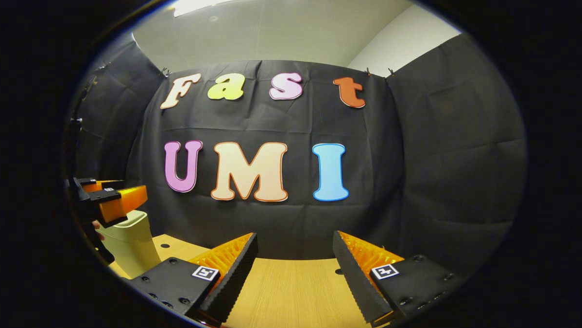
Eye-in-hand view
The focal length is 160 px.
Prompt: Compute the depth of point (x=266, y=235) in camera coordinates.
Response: Its depth is about 62.8cm.

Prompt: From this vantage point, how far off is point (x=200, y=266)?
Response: I'd estimate 6.3cm.

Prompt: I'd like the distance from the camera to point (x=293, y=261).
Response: I'd say 60.8cm.

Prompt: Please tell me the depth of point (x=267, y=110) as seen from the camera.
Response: 75.2cm.

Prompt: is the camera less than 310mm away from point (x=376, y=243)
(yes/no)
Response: no

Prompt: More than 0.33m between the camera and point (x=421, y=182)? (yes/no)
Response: yes

